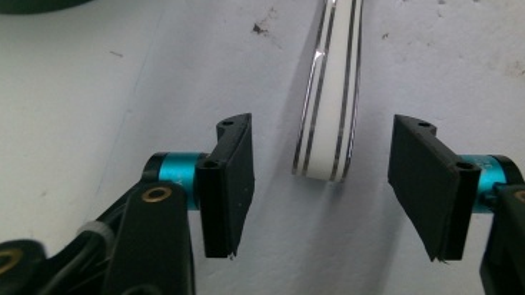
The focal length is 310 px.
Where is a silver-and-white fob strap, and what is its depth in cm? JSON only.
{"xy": [324, 146], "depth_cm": 9.9}
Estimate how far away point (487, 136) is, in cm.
12.0
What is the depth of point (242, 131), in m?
0.09
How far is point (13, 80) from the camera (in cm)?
12.4
